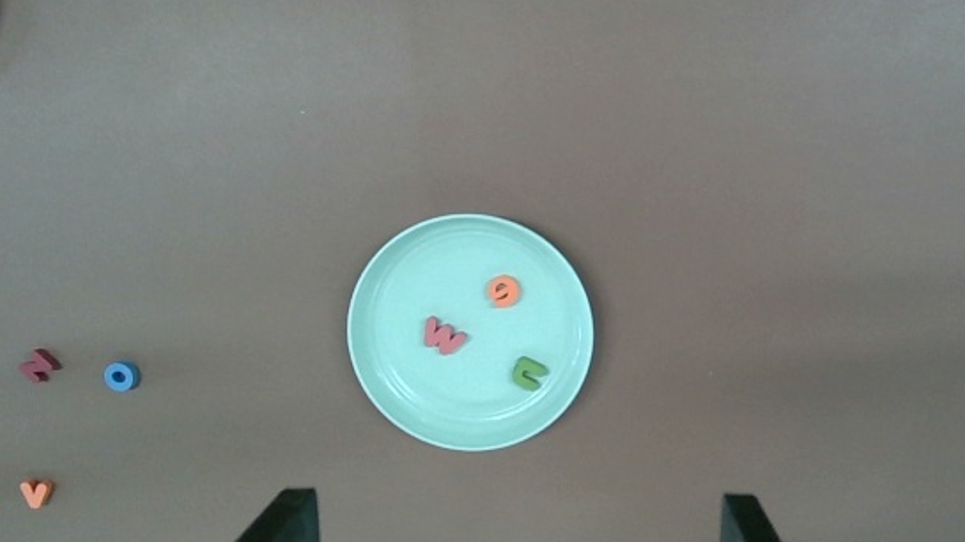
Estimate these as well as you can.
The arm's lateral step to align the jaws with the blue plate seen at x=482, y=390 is 2.4 inches left.
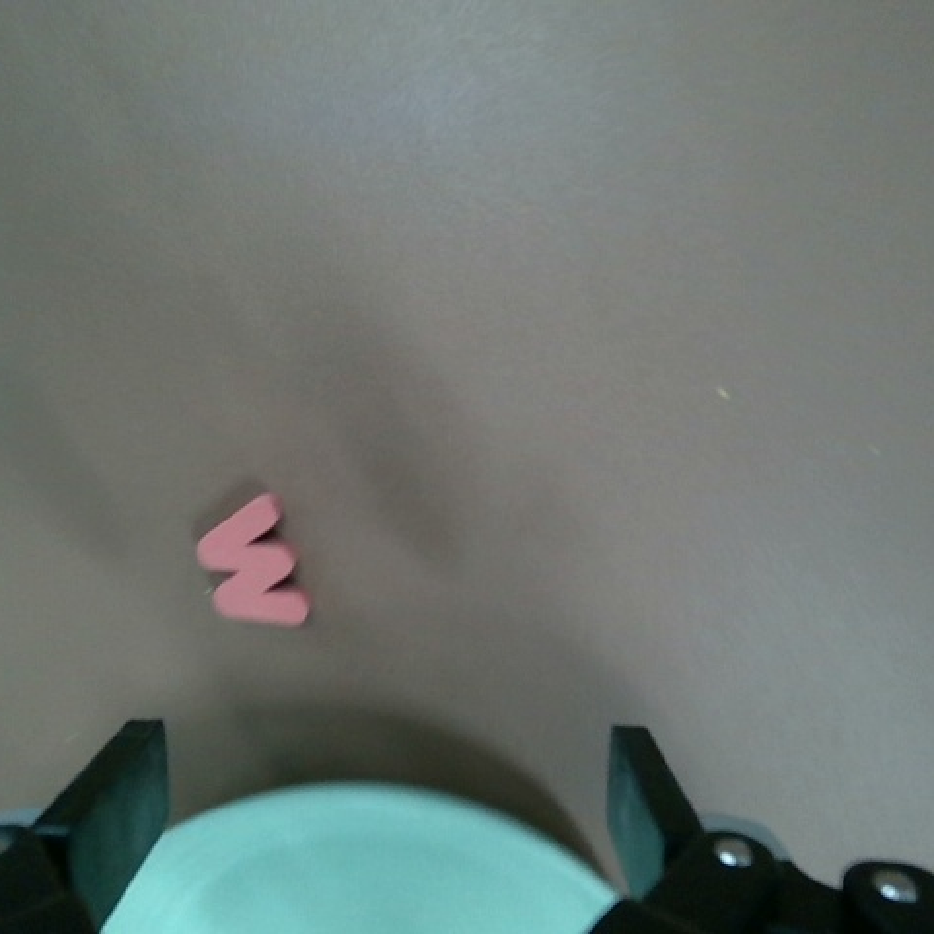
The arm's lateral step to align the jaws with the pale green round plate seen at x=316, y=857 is 1.0 inches left.
